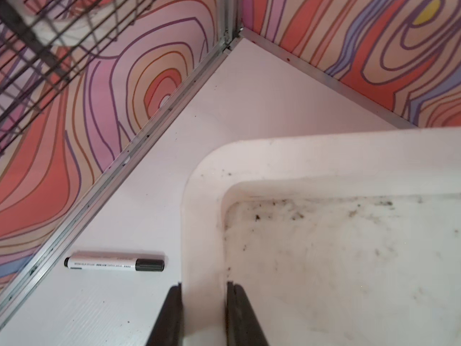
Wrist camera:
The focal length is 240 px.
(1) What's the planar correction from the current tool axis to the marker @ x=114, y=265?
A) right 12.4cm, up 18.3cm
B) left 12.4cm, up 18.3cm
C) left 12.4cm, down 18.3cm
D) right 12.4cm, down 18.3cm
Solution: C) left 12.4cm, down 18.3cm
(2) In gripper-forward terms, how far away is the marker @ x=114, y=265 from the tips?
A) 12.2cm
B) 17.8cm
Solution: B) 17.8cm
